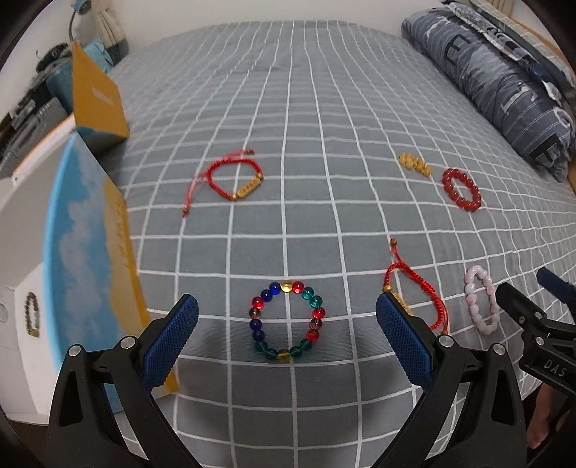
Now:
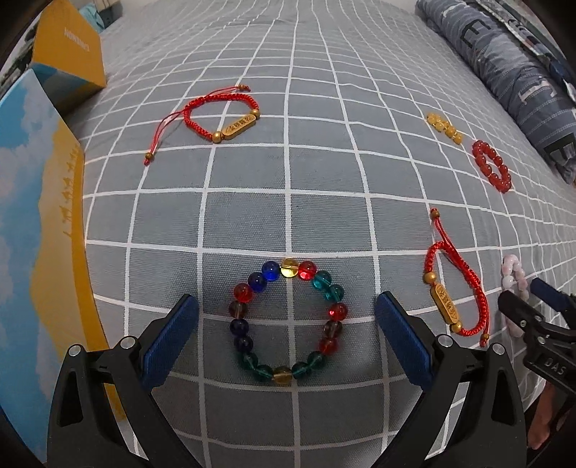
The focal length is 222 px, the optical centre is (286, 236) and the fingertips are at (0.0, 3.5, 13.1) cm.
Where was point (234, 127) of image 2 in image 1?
[245, 189]
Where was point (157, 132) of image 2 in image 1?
[189, 191]
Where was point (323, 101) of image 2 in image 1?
[310, 160]
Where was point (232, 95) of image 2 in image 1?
[241, 160]
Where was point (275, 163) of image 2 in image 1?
[275, 216]
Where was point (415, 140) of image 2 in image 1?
[384, 183]
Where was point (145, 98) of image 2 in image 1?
[171, 156]
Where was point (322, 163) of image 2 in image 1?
[308, 213]
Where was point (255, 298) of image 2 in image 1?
[265, 305]
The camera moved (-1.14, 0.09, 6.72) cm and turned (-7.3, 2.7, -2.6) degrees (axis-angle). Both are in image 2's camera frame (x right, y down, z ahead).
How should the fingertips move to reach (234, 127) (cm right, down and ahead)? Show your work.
Match in image 1: (245, 189)
Lens distortion: too large to triangulate
Estimated depth ≈ 14.1 cm
Right of the camera ≈ -3.7 cm
Down from the camera ≈ -7.8 cm
Offset = (right, down, depth) - fingertips = (-3.7, -7.8, 14.1) - (0.0, 3.5, 13.1) = (-3.7, -11.3, 1.0) cm
Between the fingers? no
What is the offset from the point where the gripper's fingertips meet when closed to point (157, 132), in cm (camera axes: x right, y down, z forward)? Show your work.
Match in image 1: (189, 191)
Lens distortion: too large to triangulate
Estimated depth ≈ 13.6 cm
Right of the camera ≈ -10.0 cm
Down from the camera ≈ -8.1 cm
Offset = (right, down, depth) - fingertips = (-10.0, -8.1, 13.6) - (0.0, 3.5, 13.1) = (-10.0, -11.6, 0.5) cm
Between the fingers? no
